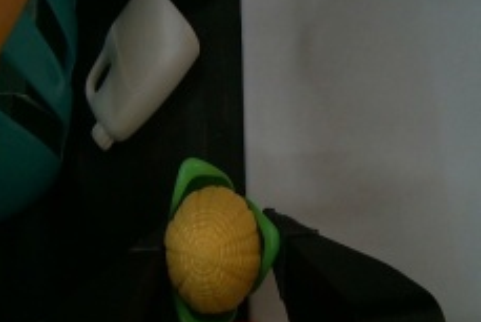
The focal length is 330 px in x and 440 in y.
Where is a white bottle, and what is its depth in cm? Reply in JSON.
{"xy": [150, 47], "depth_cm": 17.0}
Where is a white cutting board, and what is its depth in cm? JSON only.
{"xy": [362, 64], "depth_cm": 18.2}
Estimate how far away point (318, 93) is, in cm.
18.3
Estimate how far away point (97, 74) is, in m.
0.180
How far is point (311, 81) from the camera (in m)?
0.184
